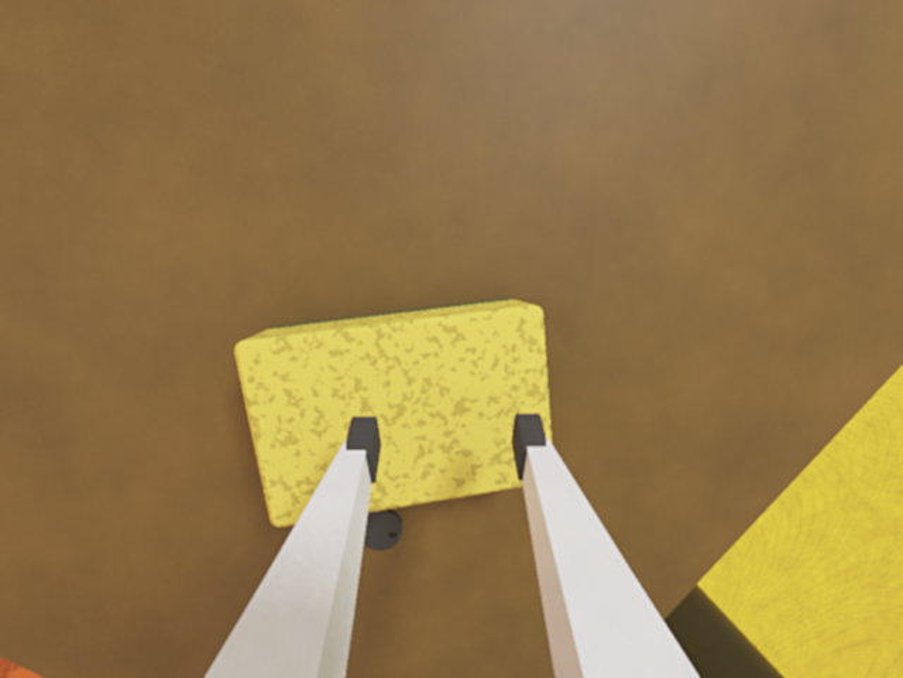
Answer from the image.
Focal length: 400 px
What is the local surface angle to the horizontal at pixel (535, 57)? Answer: ~0°.
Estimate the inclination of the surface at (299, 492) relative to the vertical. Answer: ~90°.
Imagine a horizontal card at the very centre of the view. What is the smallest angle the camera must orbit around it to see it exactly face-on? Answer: ~12°.
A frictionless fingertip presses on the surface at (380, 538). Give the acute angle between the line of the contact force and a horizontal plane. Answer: ~90°.
